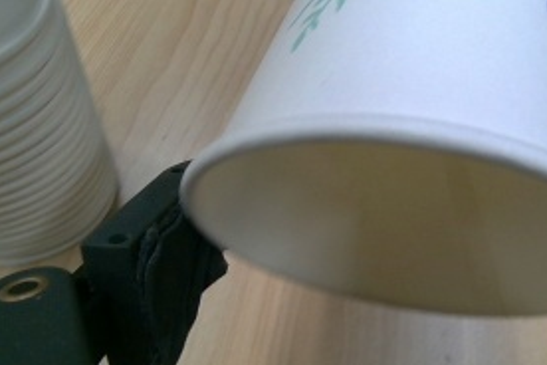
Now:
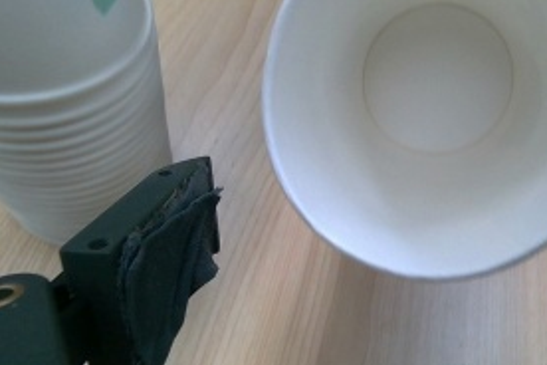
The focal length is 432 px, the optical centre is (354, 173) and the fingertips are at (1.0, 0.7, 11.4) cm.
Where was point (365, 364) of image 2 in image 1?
[341, 363]
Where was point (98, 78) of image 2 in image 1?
out of view
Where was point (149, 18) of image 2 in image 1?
out of view
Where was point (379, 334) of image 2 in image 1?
[354, 331]
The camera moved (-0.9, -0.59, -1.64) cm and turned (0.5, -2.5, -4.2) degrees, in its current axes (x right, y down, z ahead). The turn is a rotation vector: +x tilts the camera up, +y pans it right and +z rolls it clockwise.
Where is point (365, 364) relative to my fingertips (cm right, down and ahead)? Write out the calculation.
Match in image 1: (341, 363)
Lens distortion: small
With the camera's turn undone = (341, 363) rotated by (-0.5, 2.5, 4.2) degrees = (346, 367)
Parallax in x = 346 - 365 = -19 px
Pixels from centre = 346 - 354 = -8 px
Depth = (focal length * move right - pixels from centre * move ahead) / parallax = (432 * (-0.9) - (-8) * (-1.64)) / (-19) = (-388.8 - 13.12) / (-19) = -401.92 / (-19) = 21.2 cm
Right of the camera = (x - centre x) * depth / focal length = (365 - 354) * 21.2 / 432 = 0.5 cm
Down from the camera = (y - centre y) * depth / focal length = (364 - 173) * 21.2 / 432 = 9.4 cm
Offset = (right, down, depth) - fingertips = (0.5, 9.4, 21.2) - (1.0, 0.7, 11.4) = (-0.5, 8.7, 9.8) cm
Between the fingers? no
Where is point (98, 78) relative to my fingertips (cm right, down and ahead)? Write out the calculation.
Match in image 1: out of view, so can't triangulate
Depth ~ 12.5 cm
Right of the camera = (x - centre x) * depth / focal length = (98 - 354) * 12.5 / 432 = -7.4 cm
Down from the camera = (y - centre y) * depth / focal length = (78 - 173) * 12.5 / 432 = -2.7 cm
Offset = (right, down, depth) - fingertips = (-7.4, -2.7, 12.5) - (1.0, 0.7, 11.4) = (-8.4, -3.4, 1.1) cm
Between the fingers? no
